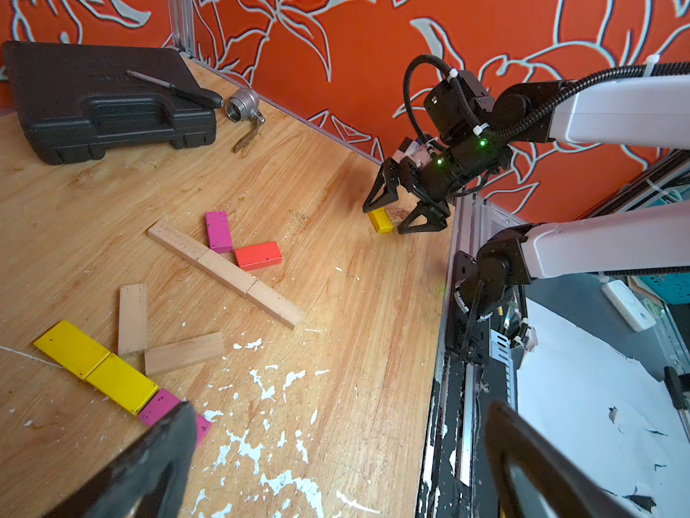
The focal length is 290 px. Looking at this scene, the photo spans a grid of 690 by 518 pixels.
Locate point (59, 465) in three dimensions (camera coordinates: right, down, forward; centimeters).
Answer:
(-24.5, 16.5, 25.0)

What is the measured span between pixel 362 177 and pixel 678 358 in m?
0.755

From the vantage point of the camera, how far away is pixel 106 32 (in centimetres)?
51.6

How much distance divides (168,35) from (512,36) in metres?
0.723

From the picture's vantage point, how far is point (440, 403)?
1.302ft

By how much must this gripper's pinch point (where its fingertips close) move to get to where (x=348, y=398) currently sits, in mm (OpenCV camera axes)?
(6, 112, 263)

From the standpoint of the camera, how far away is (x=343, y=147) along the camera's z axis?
0.642 meters

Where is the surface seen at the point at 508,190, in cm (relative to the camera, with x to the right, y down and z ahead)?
(39.2, -15.5, 69.7)

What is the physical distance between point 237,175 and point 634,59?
27.15 inches

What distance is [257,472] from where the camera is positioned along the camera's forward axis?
29.2cm

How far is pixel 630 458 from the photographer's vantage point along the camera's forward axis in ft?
1.476

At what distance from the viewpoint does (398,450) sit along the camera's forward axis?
348mm

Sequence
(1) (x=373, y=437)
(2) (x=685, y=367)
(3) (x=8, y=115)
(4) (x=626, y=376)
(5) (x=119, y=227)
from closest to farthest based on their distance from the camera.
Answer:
1. (1) (x=373, y=437)
2. (5) (x=119, y=227)
3. (3) (x=8, y=115)
4. (4) (x=626, y=376)
5. (2) (x=685, y=367)

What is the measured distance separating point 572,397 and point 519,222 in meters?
0.387

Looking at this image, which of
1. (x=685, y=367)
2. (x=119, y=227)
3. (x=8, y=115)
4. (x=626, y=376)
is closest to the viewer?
(x=119, y=227)

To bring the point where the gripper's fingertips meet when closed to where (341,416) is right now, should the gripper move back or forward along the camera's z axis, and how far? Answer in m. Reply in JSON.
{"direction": "forward", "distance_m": 0.249}

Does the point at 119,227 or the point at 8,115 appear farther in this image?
the point at 8,115

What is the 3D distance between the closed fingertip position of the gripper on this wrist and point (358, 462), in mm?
282

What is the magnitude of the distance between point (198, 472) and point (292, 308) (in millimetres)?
179

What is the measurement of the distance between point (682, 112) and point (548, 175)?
1.320 ft

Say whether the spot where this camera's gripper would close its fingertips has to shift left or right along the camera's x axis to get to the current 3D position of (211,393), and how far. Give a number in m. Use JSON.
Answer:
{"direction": "left", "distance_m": 0.143}

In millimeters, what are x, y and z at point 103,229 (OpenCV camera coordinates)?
(-311, -36, 367)

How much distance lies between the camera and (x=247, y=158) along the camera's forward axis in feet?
1.718

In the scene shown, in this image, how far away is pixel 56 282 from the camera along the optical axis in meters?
0.319

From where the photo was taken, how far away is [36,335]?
11.41 inches

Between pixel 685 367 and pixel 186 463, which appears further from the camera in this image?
pixel 685 367

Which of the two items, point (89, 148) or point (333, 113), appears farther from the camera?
point (333, 113)
